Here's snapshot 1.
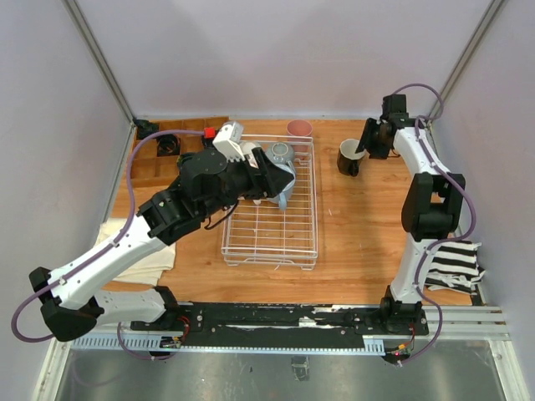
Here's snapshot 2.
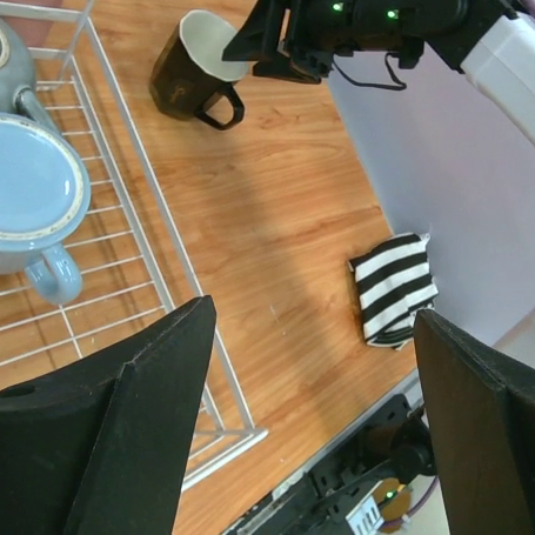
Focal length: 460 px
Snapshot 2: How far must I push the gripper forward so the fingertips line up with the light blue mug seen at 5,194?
139 mm.
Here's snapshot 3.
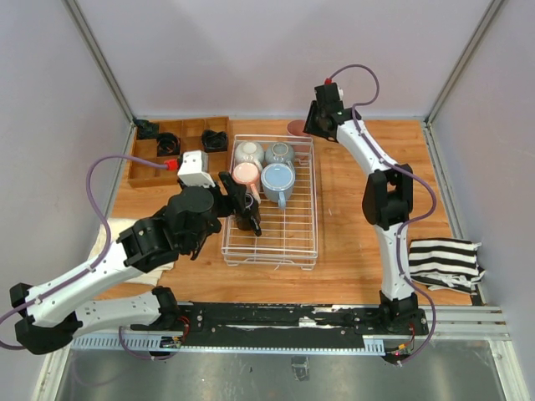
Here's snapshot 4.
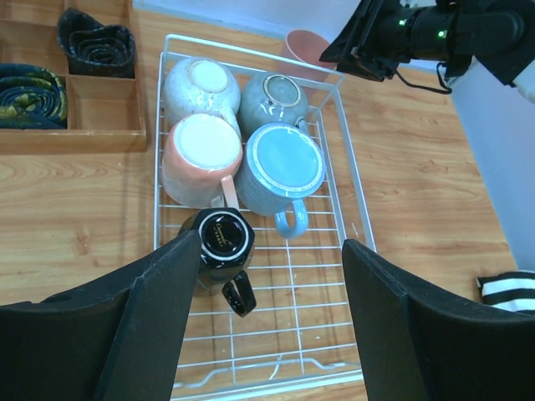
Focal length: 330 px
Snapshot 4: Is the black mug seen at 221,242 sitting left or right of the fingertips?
Left.
